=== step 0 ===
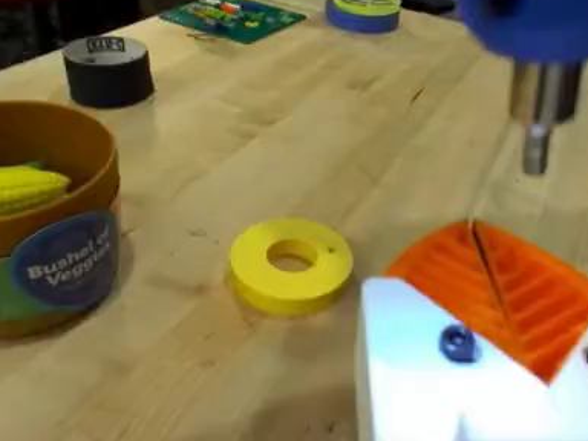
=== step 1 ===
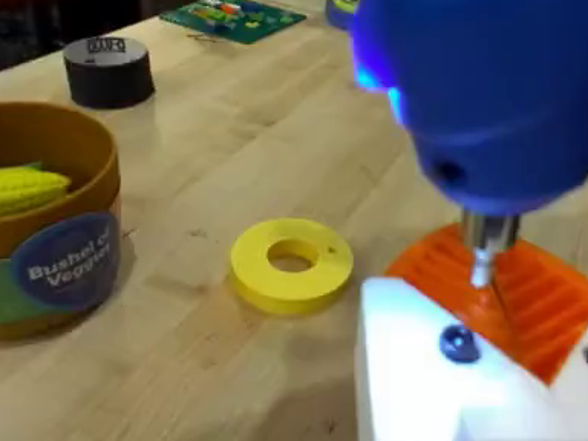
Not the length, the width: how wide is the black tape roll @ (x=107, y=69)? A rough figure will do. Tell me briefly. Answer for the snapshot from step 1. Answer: Best guess: 8 cm.
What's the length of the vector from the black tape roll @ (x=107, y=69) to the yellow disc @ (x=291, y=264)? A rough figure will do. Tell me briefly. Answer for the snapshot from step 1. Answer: Estimated: 31 cm.
